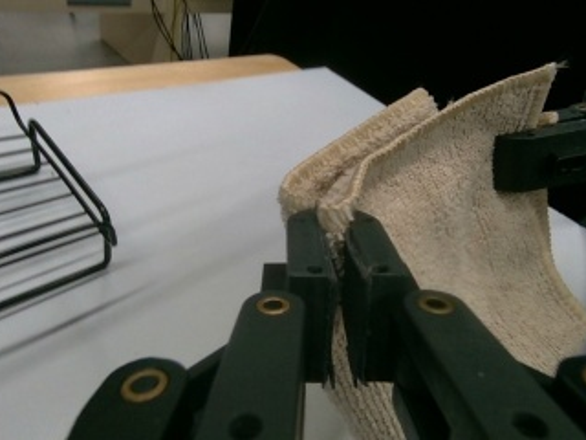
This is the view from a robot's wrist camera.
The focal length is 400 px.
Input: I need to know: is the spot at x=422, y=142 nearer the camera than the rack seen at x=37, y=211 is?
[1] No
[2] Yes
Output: 2
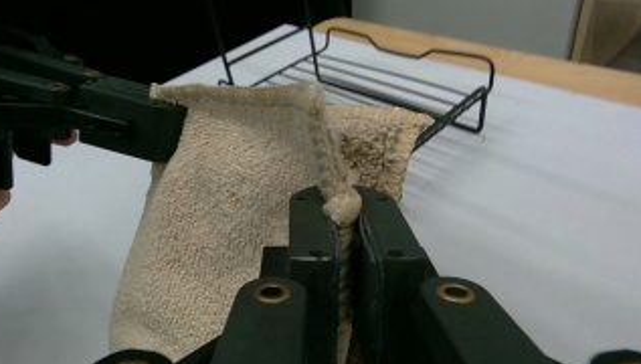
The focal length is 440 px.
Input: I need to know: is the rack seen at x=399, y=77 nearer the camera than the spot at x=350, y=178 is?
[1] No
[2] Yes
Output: 1
